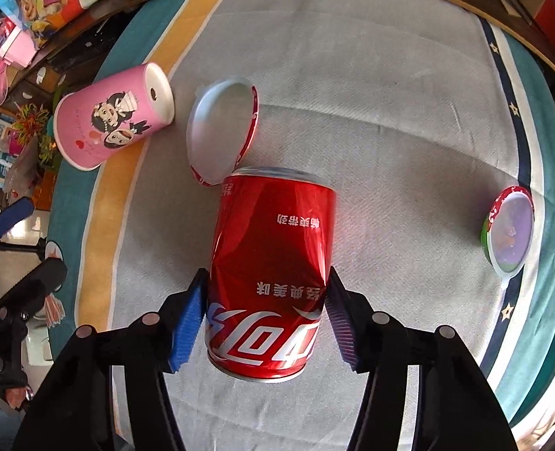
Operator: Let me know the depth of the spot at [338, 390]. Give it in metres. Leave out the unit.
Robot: 0.133
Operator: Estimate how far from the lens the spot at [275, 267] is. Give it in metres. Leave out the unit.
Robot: 0.096
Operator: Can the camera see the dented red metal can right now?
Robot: yes
